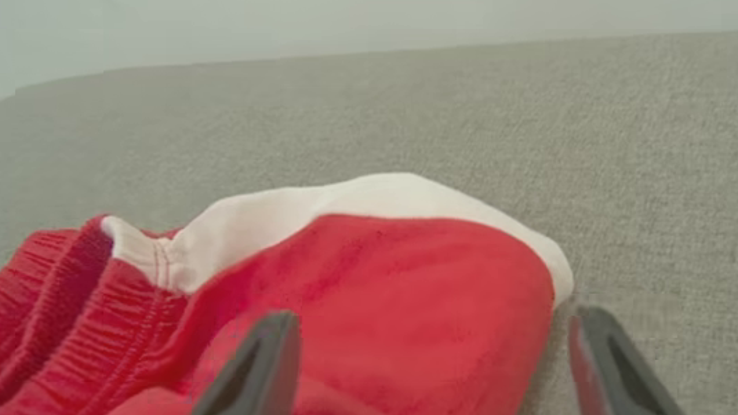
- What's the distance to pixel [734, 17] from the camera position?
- Approximately 46.1 cm.
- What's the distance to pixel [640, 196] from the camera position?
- Approximately 21.8 cm.
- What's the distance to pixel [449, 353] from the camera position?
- Approximately 14.7 cm.
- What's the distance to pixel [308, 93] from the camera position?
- Approximately 38.3 cm.
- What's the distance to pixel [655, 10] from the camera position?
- Approximately 48.4 cm.
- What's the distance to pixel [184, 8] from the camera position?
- Approximately 68.6 cm.
